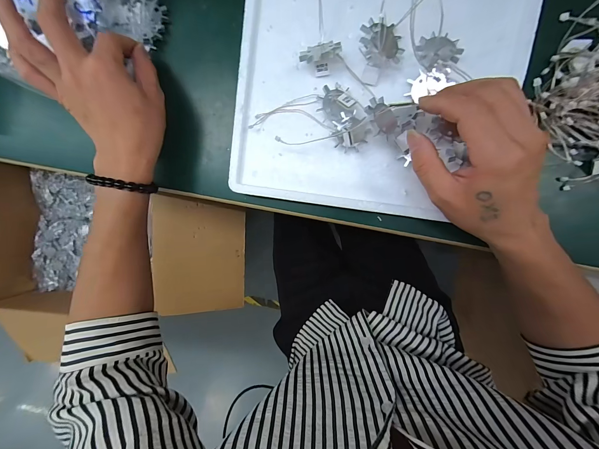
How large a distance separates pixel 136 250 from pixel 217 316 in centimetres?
83.3

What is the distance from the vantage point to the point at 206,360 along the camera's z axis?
987 mm

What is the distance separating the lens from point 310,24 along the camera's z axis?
0.869 feet

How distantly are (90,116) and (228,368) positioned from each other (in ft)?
3.379

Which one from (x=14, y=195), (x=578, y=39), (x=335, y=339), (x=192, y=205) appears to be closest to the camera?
(x=578, y=39)

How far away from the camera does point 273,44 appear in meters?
0.272

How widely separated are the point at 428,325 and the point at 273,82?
402mm

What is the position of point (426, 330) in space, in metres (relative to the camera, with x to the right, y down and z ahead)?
(0.197, 0.164, 0.402)

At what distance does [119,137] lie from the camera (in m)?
0.244

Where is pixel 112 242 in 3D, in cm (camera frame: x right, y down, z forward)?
(-18.8, 1.8, 25.9)

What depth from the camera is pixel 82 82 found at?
0.227 metres

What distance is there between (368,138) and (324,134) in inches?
1.79

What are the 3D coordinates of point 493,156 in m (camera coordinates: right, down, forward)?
(0.134, -0.047, 0.180)

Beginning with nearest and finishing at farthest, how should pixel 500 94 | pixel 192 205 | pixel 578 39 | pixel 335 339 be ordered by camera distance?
1. pixel 500 94
2. pixel 578 39
3. pixel 335 339
4. pixel 192 205

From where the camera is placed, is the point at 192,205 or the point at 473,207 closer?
the point at 473,207

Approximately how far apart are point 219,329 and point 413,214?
97.4 centimetres

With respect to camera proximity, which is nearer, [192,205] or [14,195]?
[192,205]

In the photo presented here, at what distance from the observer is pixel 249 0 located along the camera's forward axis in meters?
0.264

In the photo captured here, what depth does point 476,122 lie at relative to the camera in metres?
0.180

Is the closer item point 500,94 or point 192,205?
point 500,94

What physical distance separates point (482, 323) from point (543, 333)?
60.8 cm

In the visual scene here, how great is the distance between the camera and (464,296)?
2.717 ft

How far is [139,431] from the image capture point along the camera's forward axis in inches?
8.33
